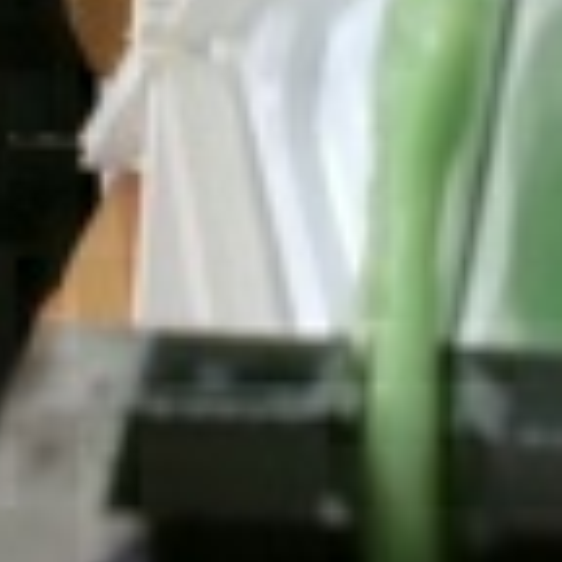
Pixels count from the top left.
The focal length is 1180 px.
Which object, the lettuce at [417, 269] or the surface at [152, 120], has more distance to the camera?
surface at [152, 120]
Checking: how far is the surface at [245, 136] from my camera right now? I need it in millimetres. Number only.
175
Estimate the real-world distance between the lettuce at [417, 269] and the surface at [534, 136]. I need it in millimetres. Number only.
25
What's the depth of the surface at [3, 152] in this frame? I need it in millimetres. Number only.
678
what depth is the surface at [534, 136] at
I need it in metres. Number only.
0.096
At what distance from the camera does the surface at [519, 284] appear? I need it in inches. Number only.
3.9
